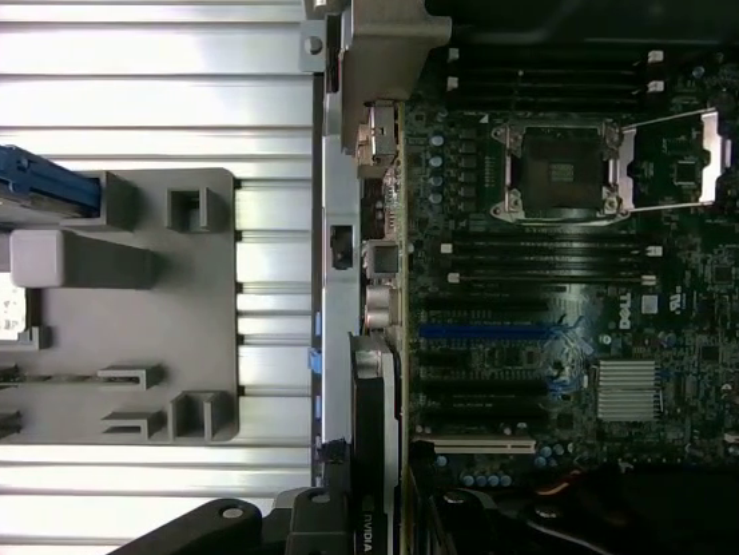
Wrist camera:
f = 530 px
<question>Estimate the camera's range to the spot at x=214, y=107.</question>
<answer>~15.8 in</answer>
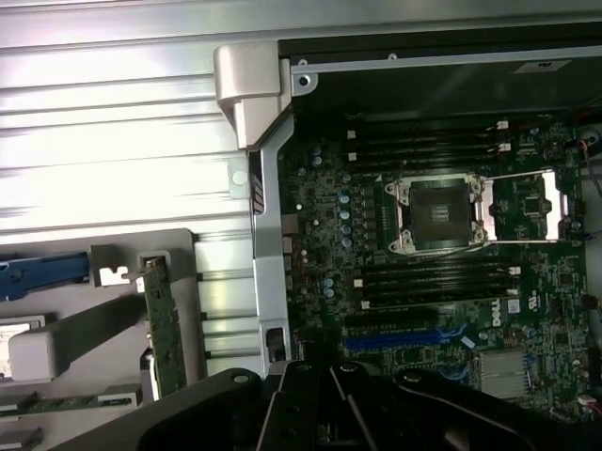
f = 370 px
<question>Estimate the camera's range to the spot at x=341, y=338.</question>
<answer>~14.0 in</answer>
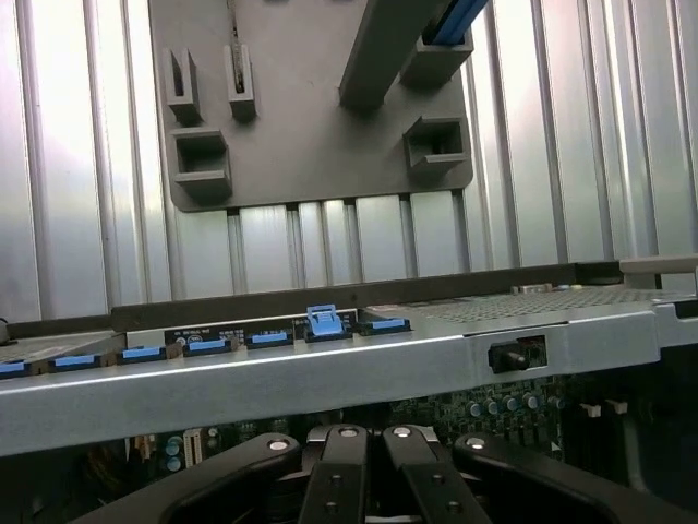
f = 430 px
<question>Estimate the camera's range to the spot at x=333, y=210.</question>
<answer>~11.7 in</answer>
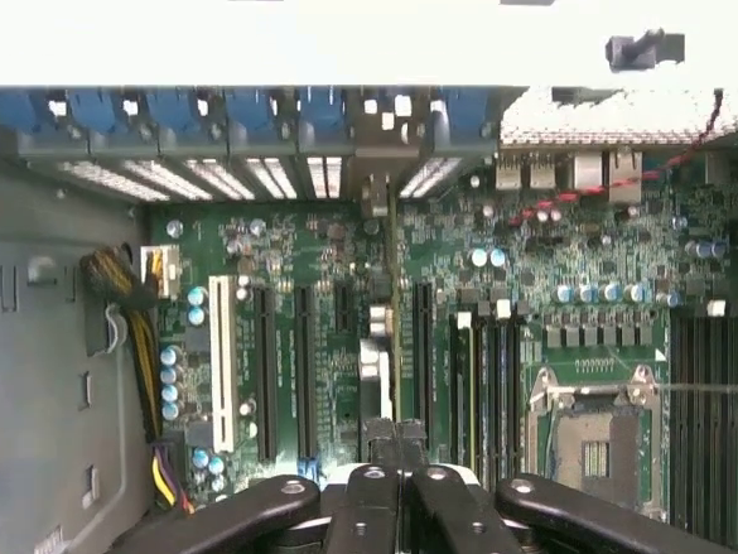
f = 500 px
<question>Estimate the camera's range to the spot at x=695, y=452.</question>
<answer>~10.7 in</answer>
